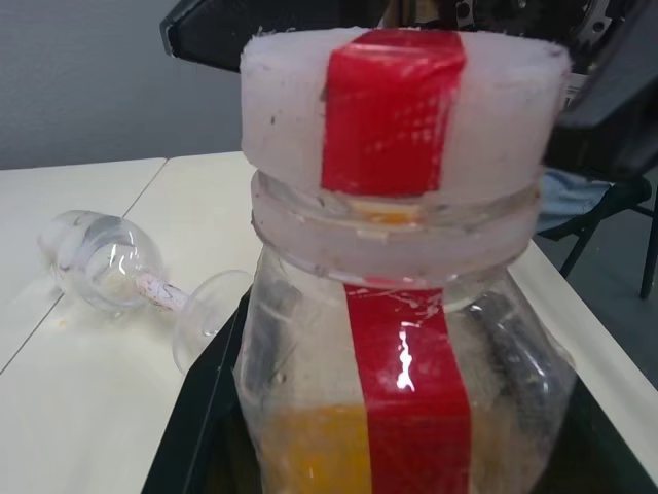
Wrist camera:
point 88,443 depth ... 0.22m
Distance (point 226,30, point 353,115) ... 0.03m
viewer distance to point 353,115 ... 0.06m
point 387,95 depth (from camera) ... 0.06m
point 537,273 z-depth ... 0.32m
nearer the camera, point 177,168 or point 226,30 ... point 226,30
